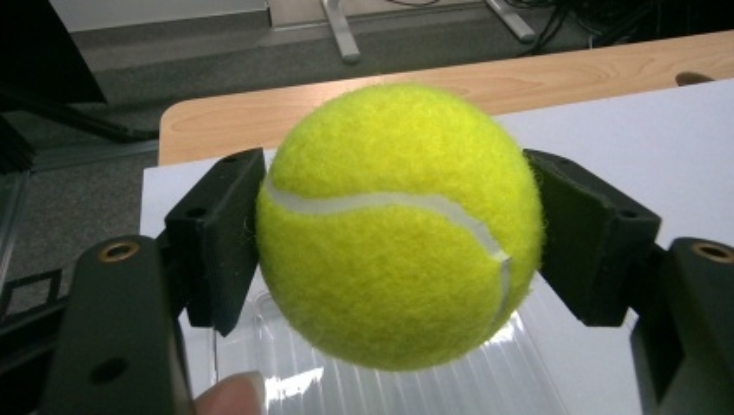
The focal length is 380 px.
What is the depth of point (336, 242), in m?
0.077
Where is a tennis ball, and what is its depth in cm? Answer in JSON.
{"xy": [399, 225], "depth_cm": 7.4}
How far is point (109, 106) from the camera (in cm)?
127.5
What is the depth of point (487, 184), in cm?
7.8
